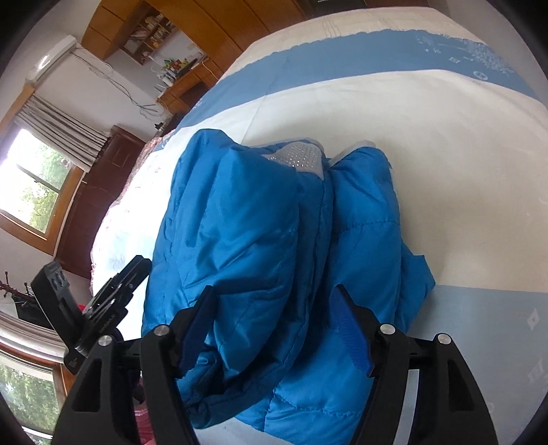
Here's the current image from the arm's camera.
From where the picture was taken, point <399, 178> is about 0.189 metres away.
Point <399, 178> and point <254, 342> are 0.203 metres apart.
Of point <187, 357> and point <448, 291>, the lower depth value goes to point <187, 357>.
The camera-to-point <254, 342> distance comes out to 0.099 metres.
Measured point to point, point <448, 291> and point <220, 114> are 0.577 metres apart.
